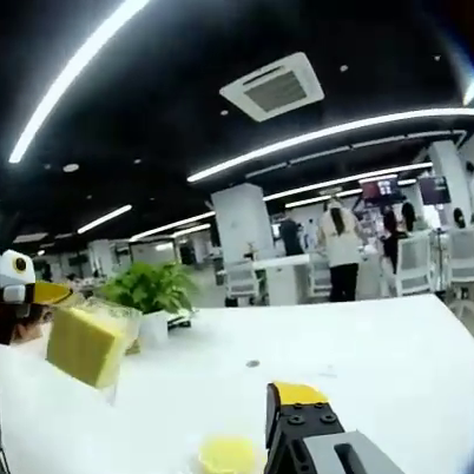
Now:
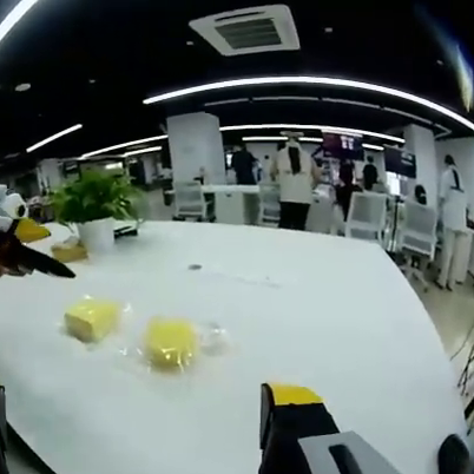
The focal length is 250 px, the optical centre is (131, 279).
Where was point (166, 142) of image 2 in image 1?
[214, 219]
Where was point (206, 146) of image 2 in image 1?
[253, 219]
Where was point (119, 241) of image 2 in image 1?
[173, 333]
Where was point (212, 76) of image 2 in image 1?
[250, 144]
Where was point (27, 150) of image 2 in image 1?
[79, 231]
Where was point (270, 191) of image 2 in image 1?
[319, 259]
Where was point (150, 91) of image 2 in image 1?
[193, 168]
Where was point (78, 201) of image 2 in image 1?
[129, 294]
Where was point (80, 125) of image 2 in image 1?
[130, 206]
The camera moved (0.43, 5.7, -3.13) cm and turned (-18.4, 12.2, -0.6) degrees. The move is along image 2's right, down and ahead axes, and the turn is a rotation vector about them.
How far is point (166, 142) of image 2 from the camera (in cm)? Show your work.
In image 1: (214, 219)
Lens distortion: too large to triangulate
Depth ≈ 510.2 cm
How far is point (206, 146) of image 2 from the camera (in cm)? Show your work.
In image 1: (253, 219)
Lens distortion: too large to triangulate
Depth ≈ 487.1 cm
